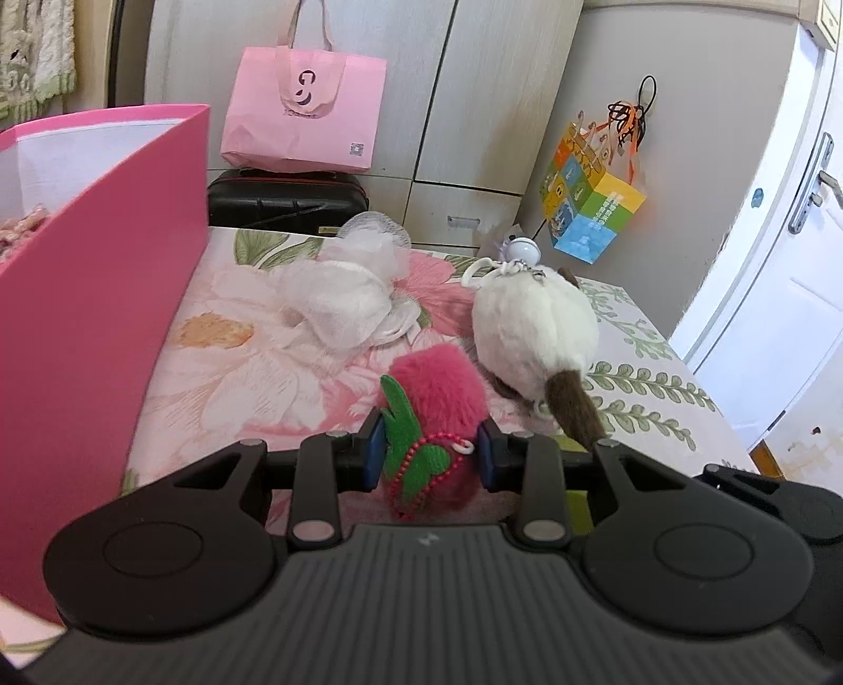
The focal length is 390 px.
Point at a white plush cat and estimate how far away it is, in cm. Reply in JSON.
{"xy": [532, 332], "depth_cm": 19.0}
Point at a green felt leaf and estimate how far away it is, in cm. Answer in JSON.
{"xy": [401, 429], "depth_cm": 12.9}
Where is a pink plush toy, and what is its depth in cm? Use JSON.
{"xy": [438, 390], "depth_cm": 13.0}
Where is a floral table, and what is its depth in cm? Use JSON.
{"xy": [295, 369], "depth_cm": 20.1}
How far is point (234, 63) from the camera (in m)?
0.646
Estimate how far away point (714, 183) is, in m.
0.497
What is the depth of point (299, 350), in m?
0.212
